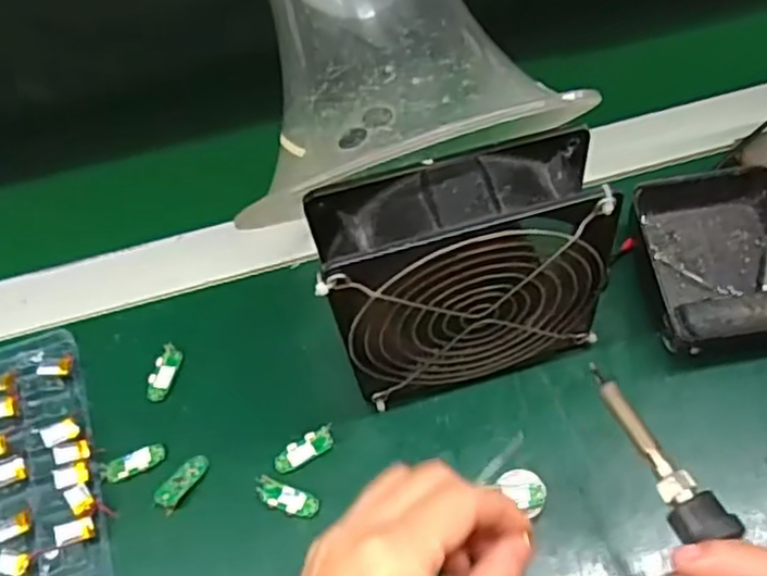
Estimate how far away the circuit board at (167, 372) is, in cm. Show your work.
Edges: (175, 346), (151, 401)
True span: about 3.2 cm
Span in the image = sqrt((175 - 151)^2 + (401 - 346)^2) = 60 px
Focal length: about 730 px
Distance = focal length * true span / span in the image = 730 * 3.2 / 60 = 38.9 cm
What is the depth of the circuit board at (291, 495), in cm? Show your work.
Edges: (255, 486), (318, 512)
True span: about 3.2 cm
Span in the image = sqrt((318 - 255)^2 + (512 - 486)^2) = 68 px
Distance = focal length * true span / span in the image = 730 * 3.2 / 68 = 34.4 cm
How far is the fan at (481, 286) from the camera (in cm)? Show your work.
Edges: (315, 295), (622, 196)
True span: about 14.6 cm
Span in the image = sqrt((622 - 315)^2 + (295 - 196)^2) = 323 px
Distance = focal length * true span / span in the image = 730 * 14.6 / 323 = 33.0 cm
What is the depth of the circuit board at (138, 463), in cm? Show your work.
Edges: (104, 477), (166, 450)
True span: about 3.3 cm
Span in the image = sqrt((166 - 104)^2 + (477 - 450)^2) = 68 px
Distance = focal length * true span / span in the image = 730 * 3.3 / 68 = 35.4 cm
